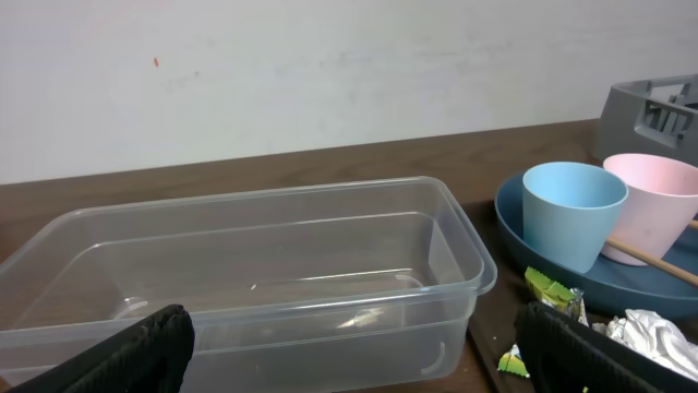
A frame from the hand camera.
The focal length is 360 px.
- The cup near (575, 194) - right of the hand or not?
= yes
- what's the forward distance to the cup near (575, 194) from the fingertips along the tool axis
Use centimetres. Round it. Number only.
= 22
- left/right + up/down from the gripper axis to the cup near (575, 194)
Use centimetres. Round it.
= 21 right, 7 down
